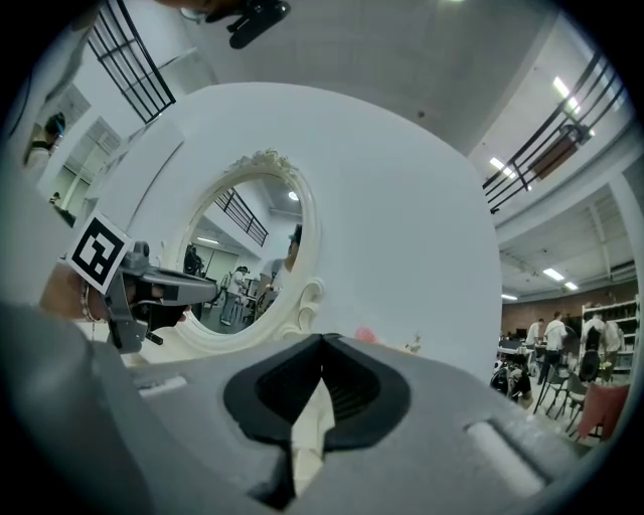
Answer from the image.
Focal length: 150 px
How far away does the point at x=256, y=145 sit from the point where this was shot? about 21.5 in
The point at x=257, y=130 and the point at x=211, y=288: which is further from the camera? the point at x=257, y=130
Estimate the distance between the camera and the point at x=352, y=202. about 18.2 in
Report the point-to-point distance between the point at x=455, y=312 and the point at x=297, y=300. about 19.0 in
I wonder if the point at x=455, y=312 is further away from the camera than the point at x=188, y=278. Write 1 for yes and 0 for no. 1
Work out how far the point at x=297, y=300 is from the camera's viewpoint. about 14.3 in
